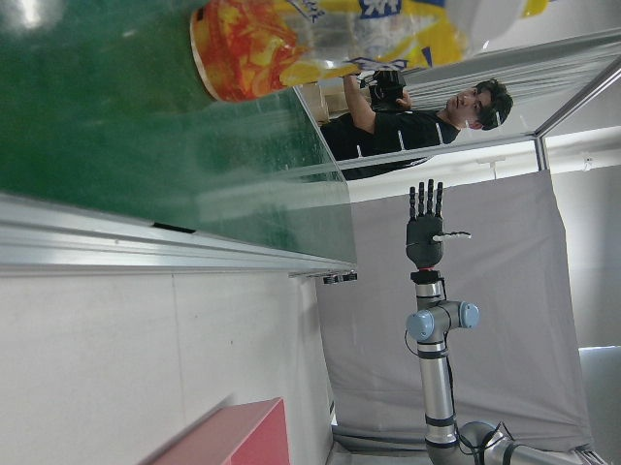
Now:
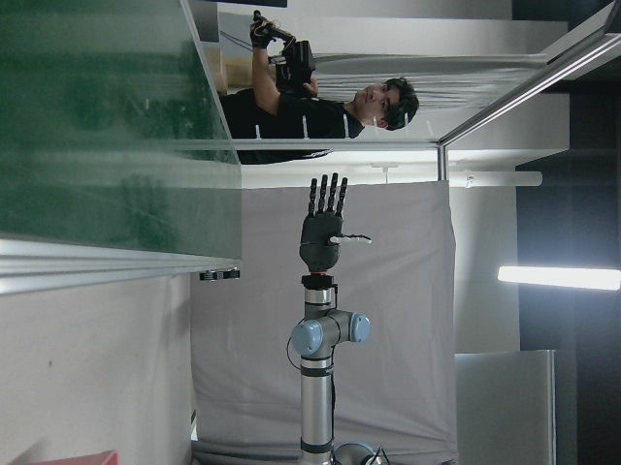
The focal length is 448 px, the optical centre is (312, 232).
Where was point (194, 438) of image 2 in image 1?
[334, 423]
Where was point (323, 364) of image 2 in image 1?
[437, 348]
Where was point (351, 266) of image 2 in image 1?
[459, 261]
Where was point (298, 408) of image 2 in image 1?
[423, 395]
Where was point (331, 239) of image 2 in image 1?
[433, 238]
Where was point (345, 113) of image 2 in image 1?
[438, 122]
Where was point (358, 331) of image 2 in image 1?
[468, 318]
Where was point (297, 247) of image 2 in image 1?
[404, 248]
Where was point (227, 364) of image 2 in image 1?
[355, 358]
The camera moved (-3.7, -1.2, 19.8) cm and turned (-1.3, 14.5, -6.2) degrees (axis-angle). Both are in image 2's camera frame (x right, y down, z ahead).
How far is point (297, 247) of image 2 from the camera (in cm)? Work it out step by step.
In image 1: (404, 248)
Lens distortion: small
Corrected for the turn = (404, 248) rotated by (1.3, -14.5, 6.2) degrees = (288, 241)
Shift in x = 288 - 297 = -9 px, too small to triangulate
Depth ≈ 161.1 cm
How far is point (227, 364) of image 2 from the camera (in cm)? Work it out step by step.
In image 1: (355, 358)
Lens distortion: small
Corrected for the turn = (355, 358) rotated by (1.3, -14.5, 6.2) degrees = (228, 346)
Shift in y = 346 - 364 = -18 px
Pixels from centre = 346 - 232 = 114 px
Depth = (focal length × move down - pixels from centre × move ahead) / shift = (448 × (-1.2) - 114 × 19.8) / (-18) = (-537.6 - 2257.2) / (-18) = -2794.8 / (-18) = 155.3 cm
